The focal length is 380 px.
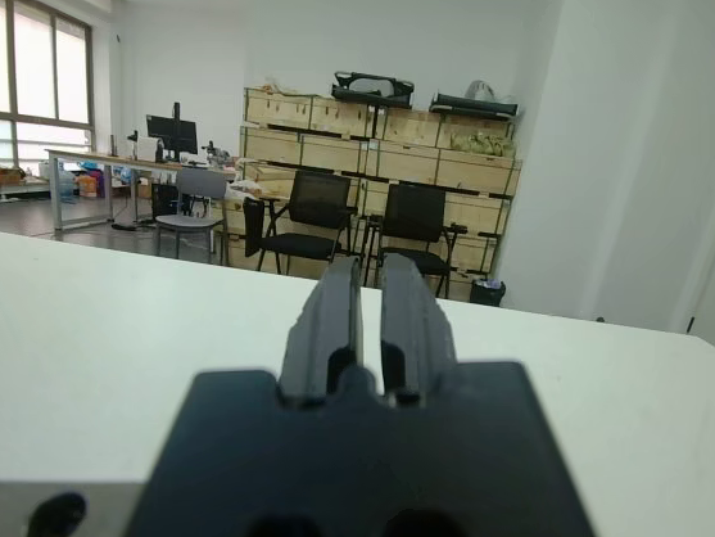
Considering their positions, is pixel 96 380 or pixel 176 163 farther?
pixel 176 163

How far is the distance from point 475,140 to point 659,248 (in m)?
1.463

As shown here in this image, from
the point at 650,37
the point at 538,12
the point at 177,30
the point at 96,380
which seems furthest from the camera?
the point at 177,30

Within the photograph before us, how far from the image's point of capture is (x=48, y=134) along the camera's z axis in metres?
4.339

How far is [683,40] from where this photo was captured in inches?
89.11

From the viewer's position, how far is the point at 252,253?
8.512 ft

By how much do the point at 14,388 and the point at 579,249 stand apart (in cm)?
296.4

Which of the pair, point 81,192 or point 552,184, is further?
point 81,192

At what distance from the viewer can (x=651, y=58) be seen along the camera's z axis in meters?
2.335

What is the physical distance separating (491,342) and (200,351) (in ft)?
1.219

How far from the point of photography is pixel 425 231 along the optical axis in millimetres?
2689

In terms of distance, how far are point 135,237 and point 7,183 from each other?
1432mm

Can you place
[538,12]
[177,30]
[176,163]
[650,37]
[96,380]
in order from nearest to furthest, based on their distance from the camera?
[96,380]
[650,37]
[538,12]
[176,163]
[177,30]

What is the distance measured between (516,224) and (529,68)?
3.833 feet

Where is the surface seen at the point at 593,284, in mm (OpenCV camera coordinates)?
(1660, 113, 2620)

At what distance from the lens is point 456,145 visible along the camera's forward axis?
114.88 inches

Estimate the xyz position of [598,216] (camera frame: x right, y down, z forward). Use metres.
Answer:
(1.649, -0.355, 2.558)

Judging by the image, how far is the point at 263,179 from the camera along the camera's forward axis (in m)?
3.136

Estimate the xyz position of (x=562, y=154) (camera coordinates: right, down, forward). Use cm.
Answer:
(139.3, -77.0, 256.0)

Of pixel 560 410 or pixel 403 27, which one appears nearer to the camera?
pixel 560 410

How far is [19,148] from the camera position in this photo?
13.307ft

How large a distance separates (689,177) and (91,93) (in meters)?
5.843

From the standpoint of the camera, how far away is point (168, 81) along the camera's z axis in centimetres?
428.1
